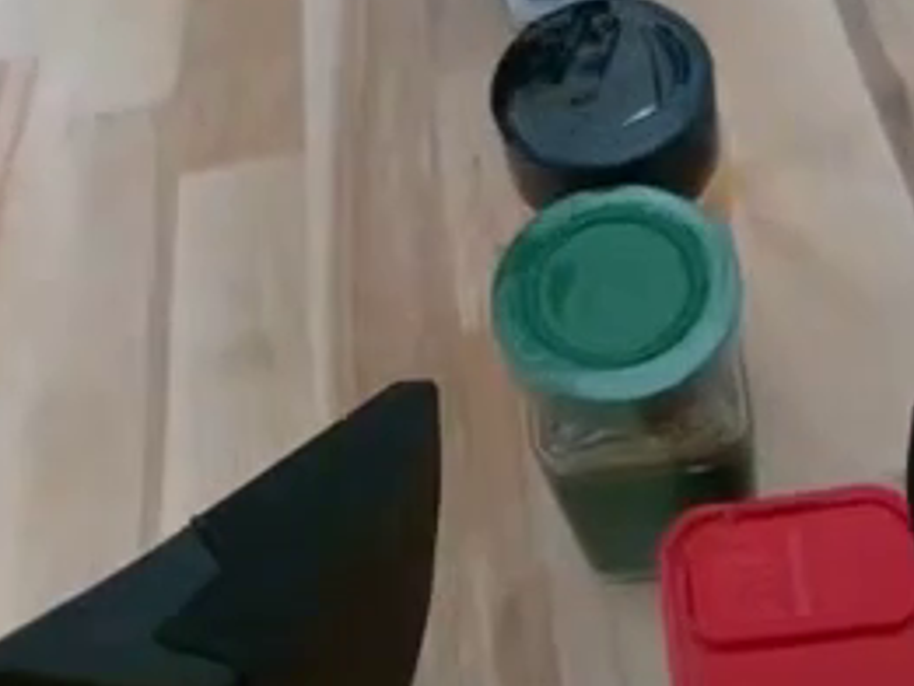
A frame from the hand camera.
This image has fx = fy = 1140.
[request] If I poke the green-lidded jar seen at (x=621, y=274) on its left side, will it slide toward the centre of the photo?
[reply] No.
[request] If a scanner read this picture from top to bottom, which of the black-lidded jar seen at (x=607, y=85) or the green-lidded jar seen at (x=621, y=274) would get scanned last?
[reply] The green-lidded jar.
[request] Which image half, right or left, should the arm drop a lid in so it shares a side with the green-lidded jar seen at (x=621, y=274)?
[reply] Right.
